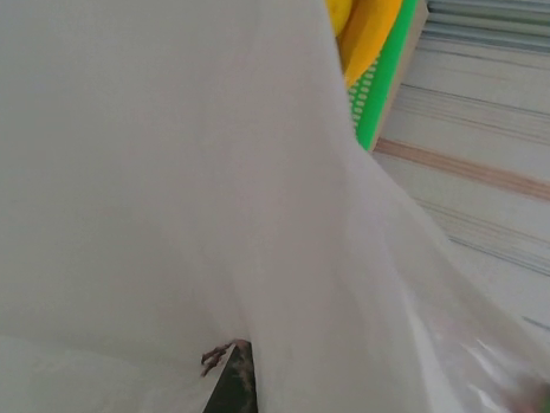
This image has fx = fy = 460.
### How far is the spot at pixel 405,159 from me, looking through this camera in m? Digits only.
0.837

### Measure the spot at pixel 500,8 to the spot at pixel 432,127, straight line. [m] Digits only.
0.217

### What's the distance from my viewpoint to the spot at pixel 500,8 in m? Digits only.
0.776

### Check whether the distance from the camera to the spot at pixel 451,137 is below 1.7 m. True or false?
True

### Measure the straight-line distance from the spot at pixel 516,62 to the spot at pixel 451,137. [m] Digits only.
0.158

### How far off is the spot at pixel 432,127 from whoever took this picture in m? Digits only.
0.825

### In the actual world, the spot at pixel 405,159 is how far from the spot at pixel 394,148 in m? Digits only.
0.028

